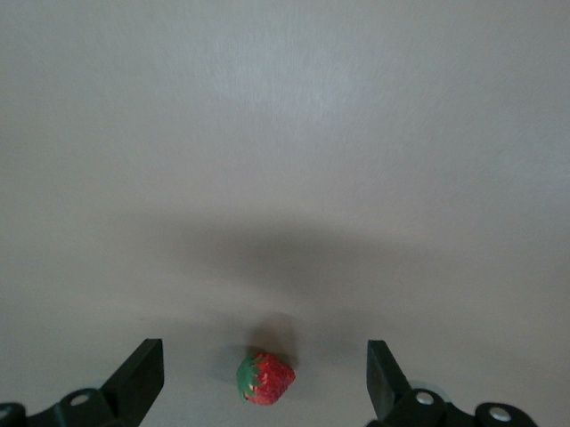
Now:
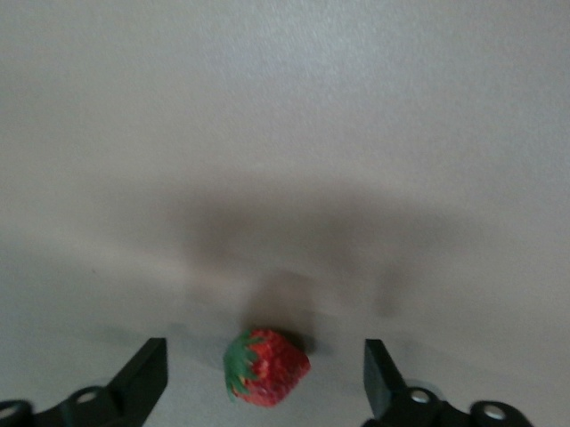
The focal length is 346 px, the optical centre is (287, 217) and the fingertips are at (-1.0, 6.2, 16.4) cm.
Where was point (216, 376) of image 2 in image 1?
[229, 388]
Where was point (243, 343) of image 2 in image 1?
[250, 363]
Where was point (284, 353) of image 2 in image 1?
[277, 367]
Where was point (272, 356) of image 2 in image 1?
[270, 370]
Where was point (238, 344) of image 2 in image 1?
[246, 364]
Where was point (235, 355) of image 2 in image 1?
[245, 371]
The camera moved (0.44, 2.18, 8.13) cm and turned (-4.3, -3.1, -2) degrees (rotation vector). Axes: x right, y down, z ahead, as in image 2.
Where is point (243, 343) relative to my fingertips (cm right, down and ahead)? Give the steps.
Match in image 1: (250, 363)
Lens distortion: small
Without the rotation = (250, 363) rotated by (4.3, 3.1, 2) degrees = (265, 332)
Parallax in x = 265 - 243 = 22 px
Pixels from centre = 265 - 287 = -22 px
Depth = (focal length · move right - pixels from centre · move ahead) / parallax = (346 · 0.44 - (-22) · 8.13) / 22 = (152.24 - (-178.86)) / 22 = 331.1 / 22 = 15.1 cm
Right of the camera = (x - centre x) · depth / focal length = (243 - 287) · 15.1 / 346 = -1.9 cm
Down from the camera = (y - centre y) · depth / focal length = (343 - 217) · 15.1 / 346 = 5.5 cm
Offset = (right, down, depth) - fingertips = (-1.9, 5.5, 15.1) - (-1.0, 6.2, 16.4) = (-0.9, -0.7, -1.3) cm
Between the fingers? yes
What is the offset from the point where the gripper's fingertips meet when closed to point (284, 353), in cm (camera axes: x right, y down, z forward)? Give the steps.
Match in image 1: (277, 367)
Lens distortion: small
Without the rotation = (277, 367) rotated by (4.3, 3.1, 2) degrees = (291, 337)
Parallax in y = 337 - 353 = -16 px
Pixels from centre = 337 - 217 = 120 px
Depth = (focal length · move down - pixels from centre · move ahead) / parallax = (346 · 2.18 - 120 · 8.13) / (-16) = (754.28 - 975.6) / (-16) = -221.32 / (-16) = 13.8 cm
Right of the camera = (x - centre x) · depth / focal length = (284 - 287) · 13.8 / 346 = -0.1 cm
Down from the camera = (y - centre y) · depth / focal length = (353 - 217) · 13.8 / 346 = 5.4 cm
Offset = (right, down, depth) - fingertips = (-0.1, 5.4, 13.8) - (-1.0, 6.2, 16.4) = (0.9, -0.8, -2.6) cm
Between the fingers? yes
